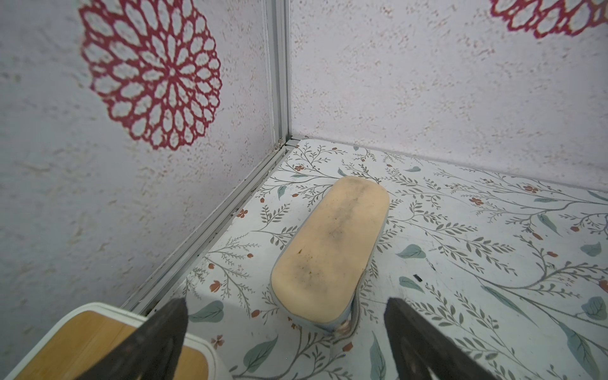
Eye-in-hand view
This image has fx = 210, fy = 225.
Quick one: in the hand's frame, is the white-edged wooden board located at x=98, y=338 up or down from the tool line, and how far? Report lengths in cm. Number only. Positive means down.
6
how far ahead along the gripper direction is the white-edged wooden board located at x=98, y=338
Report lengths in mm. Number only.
22
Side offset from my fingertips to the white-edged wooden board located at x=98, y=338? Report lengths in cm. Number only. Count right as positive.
-12
